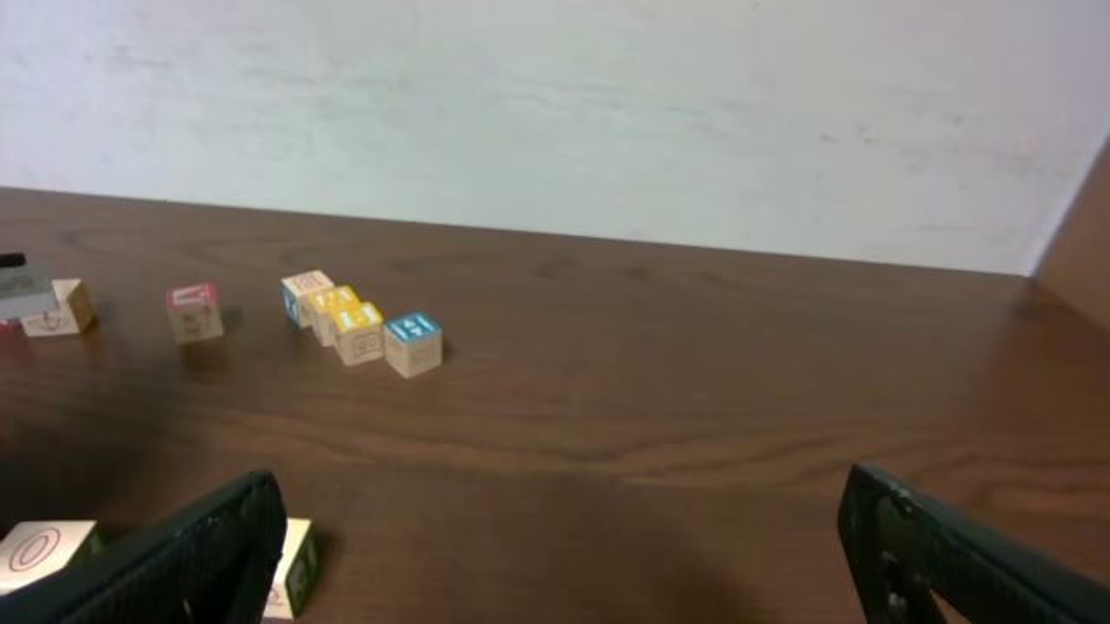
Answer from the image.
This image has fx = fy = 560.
If the image were rotated 180 degrees, which side would the plain-topped block @ (71, 319) be on, left or right?
1: right
2: left
Answer: 1
If the ball-marked block @ (309, 283) and the plain-topped block @ (71, 319) swapped places, would the ball-marked block @ (309, 283) end up farther left in the picture?
1: yes
2: no
Answer: 1
